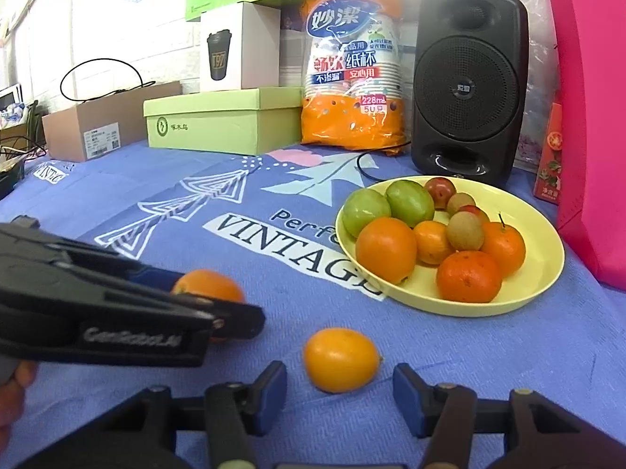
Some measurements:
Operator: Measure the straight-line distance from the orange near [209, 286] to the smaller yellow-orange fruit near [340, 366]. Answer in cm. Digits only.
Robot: 8
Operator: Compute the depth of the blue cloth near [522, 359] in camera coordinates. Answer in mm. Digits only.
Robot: 177
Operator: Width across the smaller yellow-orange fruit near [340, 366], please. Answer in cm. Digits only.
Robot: 3
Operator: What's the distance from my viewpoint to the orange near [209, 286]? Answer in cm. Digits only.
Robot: 17
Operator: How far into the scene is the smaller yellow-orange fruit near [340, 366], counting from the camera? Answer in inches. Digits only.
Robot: 6
